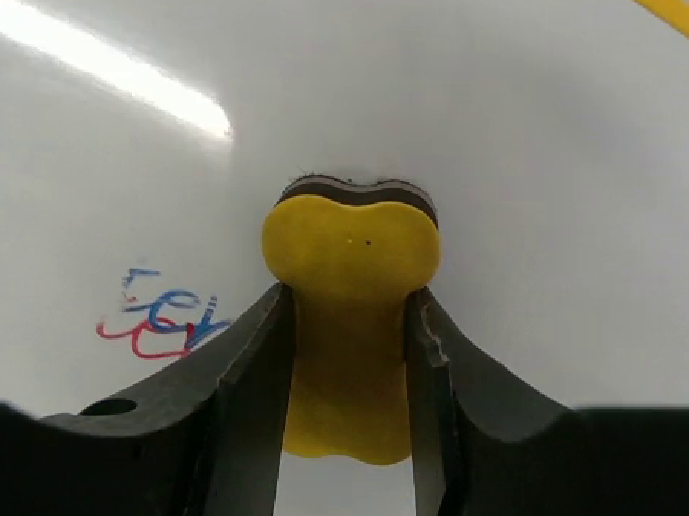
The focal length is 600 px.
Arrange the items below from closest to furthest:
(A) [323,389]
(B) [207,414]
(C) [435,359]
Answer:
(B) [207,414]
(C) [435,359]
(A) [323,389]

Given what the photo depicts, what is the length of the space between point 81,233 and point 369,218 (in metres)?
0.08

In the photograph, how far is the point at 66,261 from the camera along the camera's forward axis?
0.16 metres

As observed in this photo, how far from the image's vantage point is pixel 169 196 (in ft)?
0.52

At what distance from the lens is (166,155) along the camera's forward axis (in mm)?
156

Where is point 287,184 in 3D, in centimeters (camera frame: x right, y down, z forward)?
(-1.5, -2.0, 16.3)

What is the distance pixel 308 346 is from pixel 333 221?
3.2 centimetres

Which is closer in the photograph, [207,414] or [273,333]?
[207,414]

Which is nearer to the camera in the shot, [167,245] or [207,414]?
[207,414]

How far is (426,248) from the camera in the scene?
0.437 feet

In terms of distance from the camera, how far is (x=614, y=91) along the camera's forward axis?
0.18 metres

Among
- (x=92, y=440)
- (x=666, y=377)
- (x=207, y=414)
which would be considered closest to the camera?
(x=92, y=440)

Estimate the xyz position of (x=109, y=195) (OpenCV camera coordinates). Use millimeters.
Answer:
(-61, -16, 157)

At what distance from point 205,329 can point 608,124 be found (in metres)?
0.14

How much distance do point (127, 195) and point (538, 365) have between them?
0.482ft

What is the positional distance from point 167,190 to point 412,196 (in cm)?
6.5

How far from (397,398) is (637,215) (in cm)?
10.5

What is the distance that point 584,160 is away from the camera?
0.19 metres

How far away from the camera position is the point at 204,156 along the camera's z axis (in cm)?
15.7

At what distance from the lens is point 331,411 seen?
151 millimetres

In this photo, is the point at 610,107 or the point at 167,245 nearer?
the point at 167,245

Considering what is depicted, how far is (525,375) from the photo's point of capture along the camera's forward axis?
0.21 meters

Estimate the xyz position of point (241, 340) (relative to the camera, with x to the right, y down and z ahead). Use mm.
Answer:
(-18, 14, 106)
